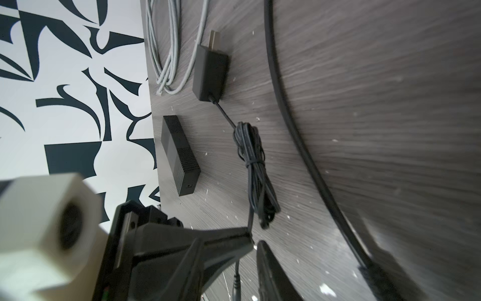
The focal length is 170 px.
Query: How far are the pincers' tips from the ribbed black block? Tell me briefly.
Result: Measured from the fingertips, the ribbed black block is 21.2 cm away.
